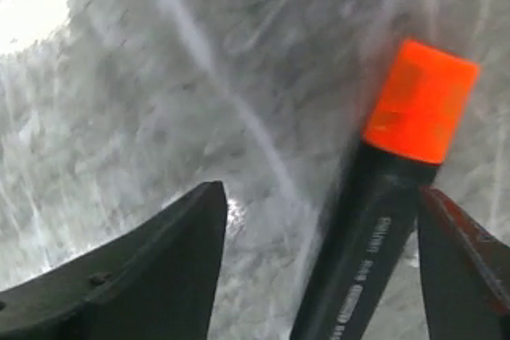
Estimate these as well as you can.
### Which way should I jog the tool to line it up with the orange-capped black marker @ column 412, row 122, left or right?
right

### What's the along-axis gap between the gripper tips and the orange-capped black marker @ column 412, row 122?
35mm

